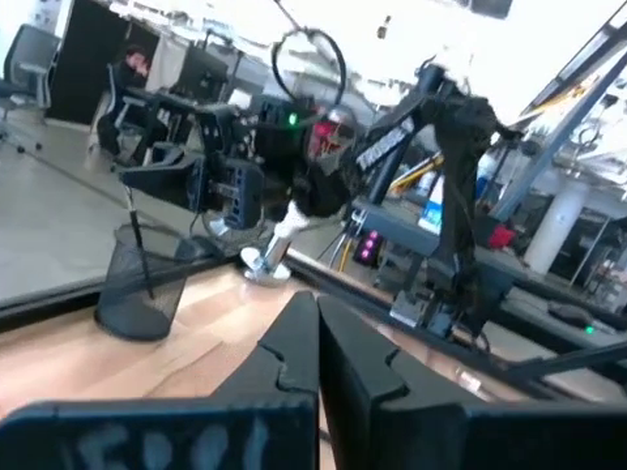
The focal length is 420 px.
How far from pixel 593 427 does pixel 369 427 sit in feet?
0.108

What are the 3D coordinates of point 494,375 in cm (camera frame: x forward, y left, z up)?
(51.1, -21.2, -16.5)

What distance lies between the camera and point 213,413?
0.035m

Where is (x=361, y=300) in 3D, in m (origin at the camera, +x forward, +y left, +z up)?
(0.564, -0.061, -0.087)

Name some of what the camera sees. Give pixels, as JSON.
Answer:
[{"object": "thin dark brush", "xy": [133, 223]}, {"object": "black cup", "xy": [143, 282]}, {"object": "white ball", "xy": [251, 256]}]

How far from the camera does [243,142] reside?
392 mm

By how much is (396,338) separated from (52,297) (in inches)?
14.24

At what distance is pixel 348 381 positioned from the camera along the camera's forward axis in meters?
0.074

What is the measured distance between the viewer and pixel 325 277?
1.907 feet

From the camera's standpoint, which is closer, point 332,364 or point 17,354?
point 332,364

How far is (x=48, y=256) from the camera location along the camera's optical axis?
1761mm

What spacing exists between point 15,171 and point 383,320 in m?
2.672

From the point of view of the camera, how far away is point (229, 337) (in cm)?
37.9

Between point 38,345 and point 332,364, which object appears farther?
point 38,345

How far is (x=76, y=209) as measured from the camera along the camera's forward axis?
2232 mm

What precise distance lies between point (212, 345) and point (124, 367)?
0.080 meters

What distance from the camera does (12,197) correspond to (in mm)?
2107

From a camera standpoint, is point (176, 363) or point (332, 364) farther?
point (176, 363)
